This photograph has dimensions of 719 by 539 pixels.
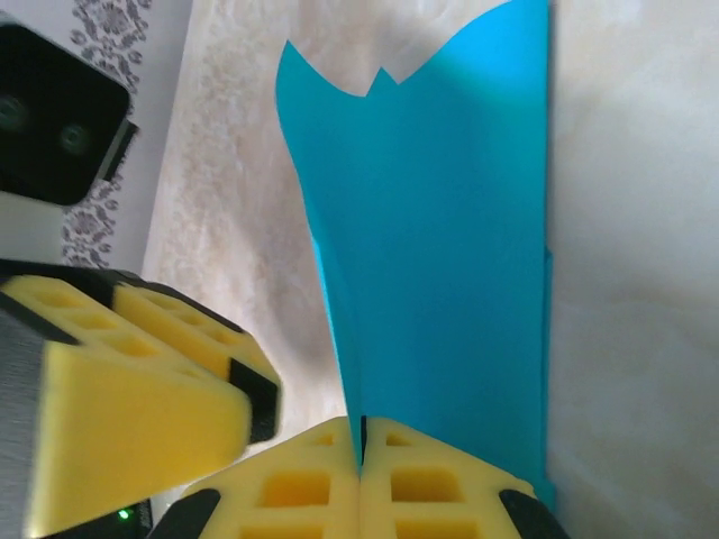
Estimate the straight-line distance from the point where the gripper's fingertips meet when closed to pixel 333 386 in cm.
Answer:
6.1

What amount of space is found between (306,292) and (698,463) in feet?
0.444

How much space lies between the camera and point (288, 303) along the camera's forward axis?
7.52 inches

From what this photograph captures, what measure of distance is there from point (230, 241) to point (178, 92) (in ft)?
0.997

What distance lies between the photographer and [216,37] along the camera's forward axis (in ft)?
1.170

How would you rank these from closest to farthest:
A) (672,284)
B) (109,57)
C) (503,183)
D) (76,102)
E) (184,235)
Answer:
1. (672,284)
2. (503,183)
3. (76,102)
4. (184,235)
5. (109,57)

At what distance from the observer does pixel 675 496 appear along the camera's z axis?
0.223 feet

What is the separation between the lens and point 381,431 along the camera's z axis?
8.3 centimetres

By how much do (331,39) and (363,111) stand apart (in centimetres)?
6.2

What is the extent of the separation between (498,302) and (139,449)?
79 millimetres

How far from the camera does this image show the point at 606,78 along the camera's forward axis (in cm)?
8.4

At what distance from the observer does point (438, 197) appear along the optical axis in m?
0.114

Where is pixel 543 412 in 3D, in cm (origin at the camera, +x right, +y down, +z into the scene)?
(3.7, 2.8, 8.8)

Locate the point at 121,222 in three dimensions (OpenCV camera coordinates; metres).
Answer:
(-0.304, -0.066, 0.562)

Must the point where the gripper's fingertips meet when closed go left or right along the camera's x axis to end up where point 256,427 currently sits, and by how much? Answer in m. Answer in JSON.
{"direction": "left", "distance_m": 0.027}

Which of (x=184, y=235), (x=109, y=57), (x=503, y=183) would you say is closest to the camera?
(x=503, y=183)

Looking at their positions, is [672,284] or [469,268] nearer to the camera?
[672,284]

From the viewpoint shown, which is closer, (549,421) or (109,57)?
(549,421)

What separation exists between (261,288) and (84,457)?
5.51 inches

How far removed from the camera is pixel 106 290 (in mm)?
131

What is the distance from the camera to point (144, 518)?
36.6 cm

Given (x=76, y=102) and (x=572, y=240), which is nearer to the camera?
(x=572, y=240)

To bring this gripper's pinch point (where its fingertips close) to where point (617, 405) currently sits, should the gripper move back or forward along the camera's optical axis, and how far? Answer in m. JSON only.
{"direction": "back", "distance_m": 0.017}

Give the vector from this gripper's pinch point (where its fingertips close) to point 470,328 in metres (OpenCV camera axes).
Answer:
(0.025, -0.023, 0.009)

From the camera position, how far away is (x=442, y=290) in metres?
0.110

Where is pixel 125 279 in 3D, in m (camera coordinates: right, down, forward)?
(-0.075, 0.001, 0.141)

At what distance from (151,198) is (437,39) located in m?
0.527
